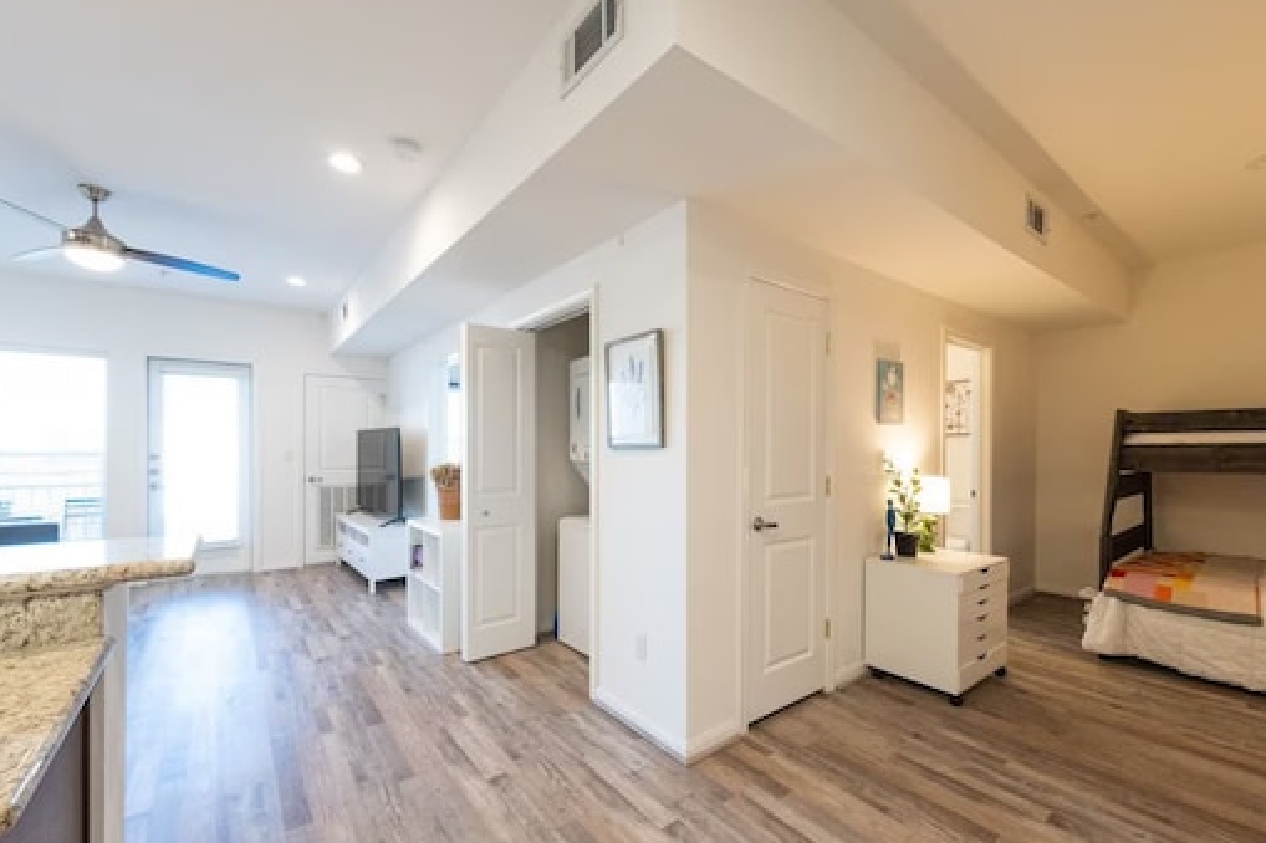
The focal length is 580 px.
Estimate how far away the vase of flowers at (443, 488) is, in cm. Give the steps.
Edge pixels: (445, 462), (445, 520)
True span: about 39.1 cm
Span in the image = 520 - 462 = 58 px
Depth = focal length * true span / span in the image = 580 * 39.1 / 58 = 391.0 cm
